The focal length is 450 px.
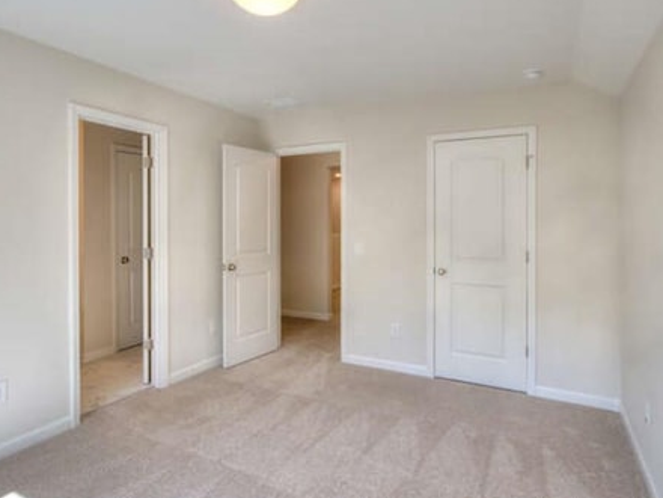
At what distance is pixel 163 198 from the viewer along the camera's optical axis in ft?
11.6

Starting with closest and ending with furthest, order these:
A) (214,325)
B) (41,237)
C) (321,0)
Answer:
(321,0) < (41,237) < (214,325)

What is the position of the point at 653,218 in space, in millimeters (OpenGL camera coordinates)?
(1576, 157, -2426)

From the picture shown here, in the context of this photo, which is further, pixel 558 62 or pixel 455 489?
pixel 558 62

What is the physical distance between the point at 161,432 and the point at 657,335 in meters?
2.79

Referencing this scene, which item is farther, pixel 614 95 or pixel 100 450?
pixel 614 95

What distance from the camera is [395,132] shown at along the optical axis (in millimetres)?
4161

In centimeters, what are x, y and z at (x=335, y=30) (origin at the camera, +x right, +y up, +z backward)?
(1, 126, -258)

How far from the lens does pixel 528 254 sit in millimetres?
3786

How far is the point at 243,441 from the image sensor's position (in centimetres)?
276

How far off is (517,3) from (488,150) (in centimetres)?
163

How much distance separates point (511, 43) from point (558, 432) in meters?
2.47

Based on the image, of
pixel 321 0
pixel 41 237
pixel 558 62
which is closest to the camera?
pixel 321 0

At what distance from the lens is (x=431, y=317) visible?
4088mm

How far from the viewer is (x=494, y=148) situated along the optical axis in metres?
3.85

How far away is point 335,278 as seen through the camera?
24.0 feet

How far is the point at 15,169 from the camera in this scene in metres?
2.45

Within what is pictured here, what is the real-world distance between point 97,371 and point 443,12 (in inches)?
153

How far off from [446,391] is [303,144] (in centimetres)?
263

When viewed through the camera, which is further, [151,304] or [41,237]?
[151,304]

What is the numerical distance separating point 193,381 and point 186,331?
1.39 feet

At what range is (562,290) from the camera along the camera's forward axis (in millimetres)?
3689

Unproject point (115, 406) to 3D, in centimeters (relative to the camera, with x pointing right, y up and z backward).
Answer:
(-159, -116, -317)
